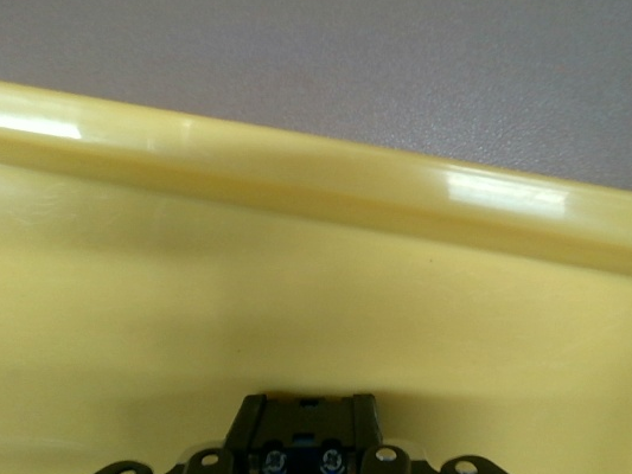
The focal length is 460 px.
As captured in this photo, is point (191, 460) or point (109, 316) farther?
point (109, 316)

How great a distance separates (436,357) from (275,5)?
0.12 m

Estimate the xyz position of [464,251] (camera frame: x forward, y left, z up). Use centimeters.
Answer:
(14.6, -4.8, -0.5)

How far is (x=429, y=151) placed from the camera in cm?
14.4

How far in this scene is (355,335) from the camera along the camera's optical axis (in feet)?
0.50

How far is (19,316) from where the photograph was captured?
0.16 metres

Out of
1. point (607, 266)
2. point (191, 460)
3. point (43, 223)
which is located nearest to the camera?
point (191, 460)

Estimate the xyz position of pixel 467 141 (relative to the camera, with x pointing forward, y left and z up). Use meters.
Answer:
(0.142, -0.048, 0.030)

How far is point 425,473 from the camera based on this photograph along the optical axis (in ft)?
0.37

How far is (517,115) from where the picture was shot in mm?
140

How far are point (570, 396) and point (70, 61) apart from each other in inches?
7.78

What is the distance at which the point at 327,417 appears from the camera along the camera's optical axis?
13.9 cm

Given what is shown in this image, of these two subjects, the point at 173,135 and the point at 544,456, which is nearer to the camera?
the point at 173,135

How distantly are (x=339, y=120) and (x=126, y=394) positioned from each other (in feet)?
0.39

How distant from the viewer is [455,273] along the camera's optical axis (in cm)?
14.7

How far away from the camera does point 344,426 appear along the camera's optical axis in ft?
0.43

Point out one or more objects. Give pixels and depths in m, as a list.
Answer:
- yellow tray [313,276]: 0.151 m

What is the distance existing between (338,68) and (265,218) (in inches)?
2.07
